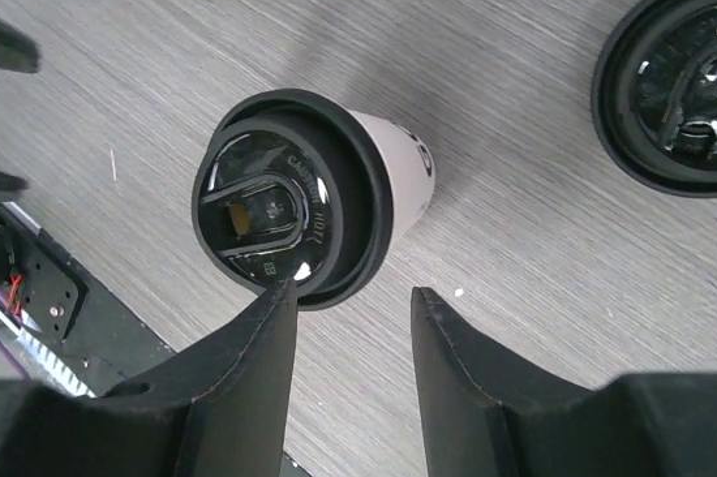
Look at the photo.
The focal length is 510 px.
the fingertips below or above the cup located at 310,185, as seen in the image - below
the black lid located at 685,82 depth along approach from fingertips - 7.7 cm
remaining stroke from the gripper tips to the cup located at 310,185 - 5.0 cm
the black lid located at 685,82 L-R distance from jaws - 11.9 cm to the right
